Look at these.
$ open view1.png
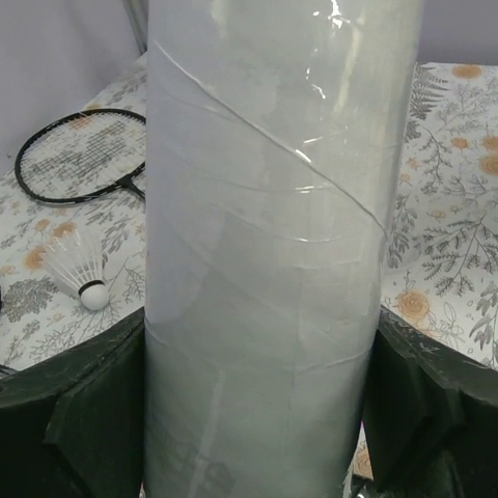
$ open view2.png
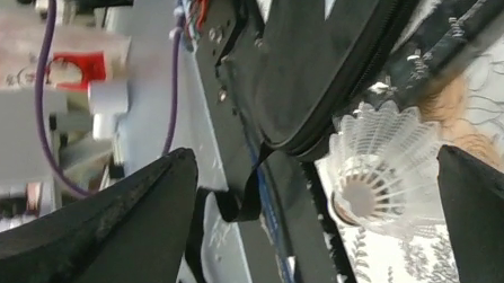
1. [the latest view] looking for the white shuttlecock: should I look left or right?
right
